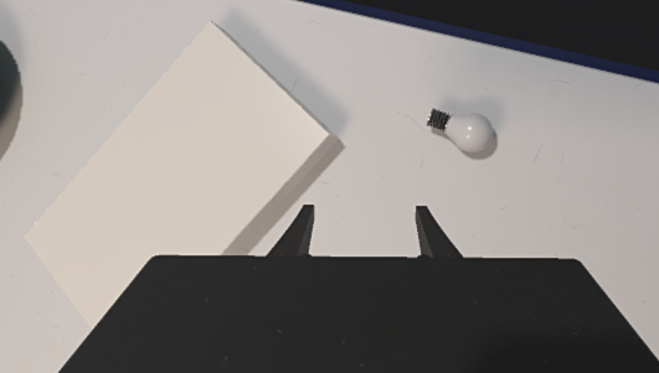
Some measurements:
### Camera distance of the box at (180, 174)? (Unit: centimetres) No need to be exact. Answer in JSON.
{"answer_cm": 31}

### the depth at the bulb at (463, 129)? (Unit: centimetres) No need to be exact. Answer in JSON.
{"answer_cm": 25}

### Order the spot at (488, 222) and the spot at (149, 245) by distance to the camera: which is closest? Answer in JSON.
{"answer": "spot at (488, 222)"}

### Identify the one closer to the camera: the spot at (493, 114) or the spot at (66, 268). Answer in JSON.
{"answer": "spot at (493, 114)"}

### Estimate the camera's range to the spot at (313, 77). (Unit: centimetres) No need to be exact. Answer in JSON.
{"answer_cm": 31}

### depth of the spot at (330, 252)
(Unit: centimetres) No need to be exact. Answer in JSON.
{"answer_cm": 30}

